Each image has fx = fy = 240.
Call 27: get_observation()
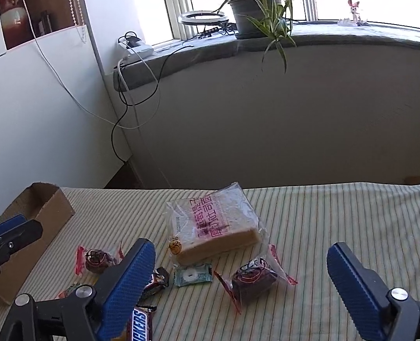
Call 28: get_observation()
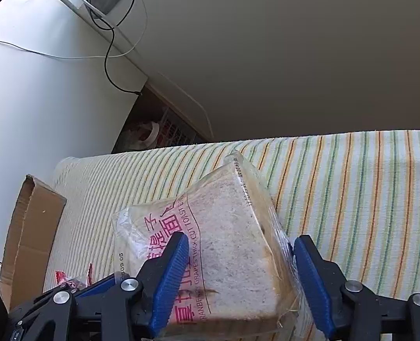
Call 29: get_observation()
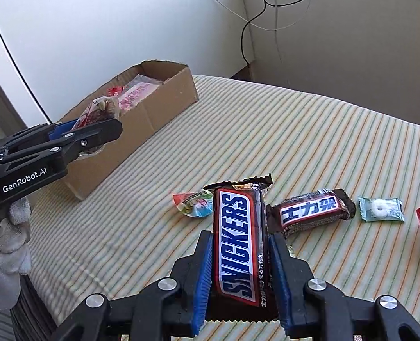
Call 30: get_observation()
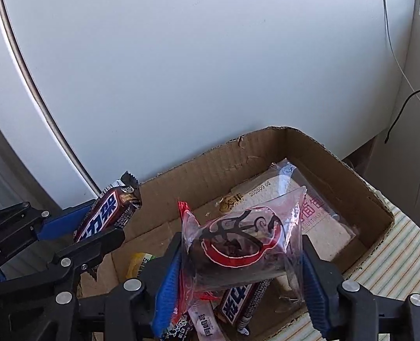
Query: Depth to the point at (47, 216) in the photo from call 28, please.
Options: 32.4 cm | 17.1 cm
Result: 32.4 cm
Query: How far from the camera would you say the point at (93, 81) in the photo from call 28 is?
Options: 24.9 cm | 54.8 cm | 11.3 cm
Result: 54.8 cm
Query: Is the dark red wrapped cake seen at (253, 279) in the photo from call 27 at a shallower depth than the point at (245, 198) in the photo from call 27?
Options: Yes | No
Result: Yes
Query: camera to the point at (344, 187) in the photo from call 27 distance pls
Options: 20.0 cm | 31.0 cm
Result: 31.0 cm
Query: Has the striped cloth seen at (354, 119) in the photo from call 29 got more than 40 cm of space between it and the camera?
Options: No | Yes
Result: No
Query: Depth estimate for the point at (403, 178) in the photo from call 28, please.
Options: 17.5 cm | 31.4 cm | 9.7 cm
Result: 9.7 cm
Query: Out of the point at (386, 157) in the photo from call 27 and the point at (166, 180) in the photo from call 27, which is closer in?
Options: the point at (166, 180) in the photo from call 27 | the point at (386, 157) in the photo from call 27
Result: the point at (386, 157) in the photo from call 27
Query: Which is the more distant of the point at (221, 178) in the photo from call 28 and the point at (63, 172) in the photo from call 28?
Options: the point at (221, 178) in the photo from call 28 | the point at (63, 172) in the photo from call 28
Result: the point at (63, 172) in the photo from call 28
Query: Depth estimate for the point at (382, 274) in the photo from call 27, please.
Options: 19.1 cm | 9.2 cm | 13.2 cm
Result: 19.1 cm
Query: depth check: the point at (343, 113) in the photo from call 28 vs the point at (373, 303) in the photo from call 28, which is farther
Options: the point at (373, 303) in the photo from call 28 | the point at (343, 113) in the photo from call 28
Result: the point at (343, 113) in the photo from call 28
